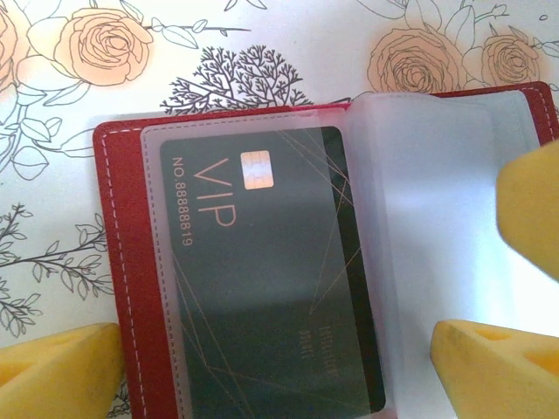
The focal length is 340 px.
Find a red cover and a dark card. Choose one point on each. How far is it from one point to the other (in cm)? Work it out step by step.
Red cover: pixel (119, 159), depth ≈ 9.3 cm
Dark card: pixel (278, 329), depth ≈ 9.5 cm
Difference across the image ≈ 6.5 cm
Depth difference = 9.5 − 9.3 = 0.2 cm
Straight-line distance = √(difference across the image² + depth difference²) = √(6.5² + 0.2²) = 6.5 cm
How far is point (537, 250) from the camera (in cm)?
5.5
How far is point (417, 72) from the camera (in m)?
0.12
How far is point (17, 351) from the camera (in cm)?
6.7
